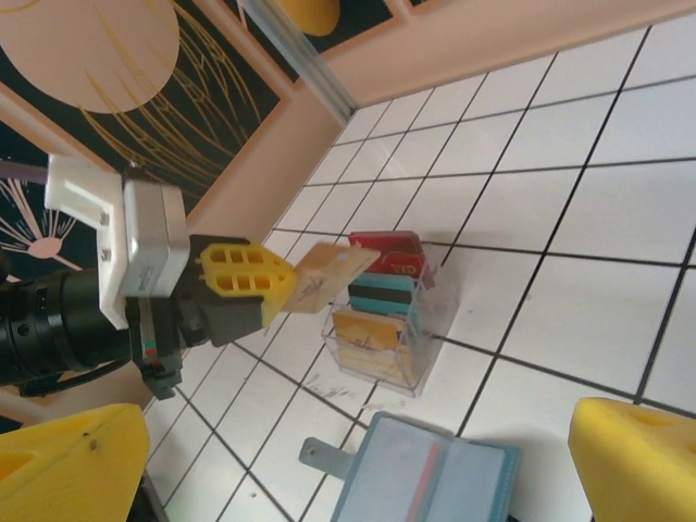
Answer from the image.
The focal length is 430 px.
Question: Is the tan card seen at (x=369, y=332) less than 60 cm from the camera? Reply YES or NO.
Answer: YES

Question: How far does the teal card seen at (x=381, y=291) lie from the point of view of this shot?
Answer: 39.0 cm

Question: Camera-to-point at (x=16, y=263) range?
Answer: 61.2 cm

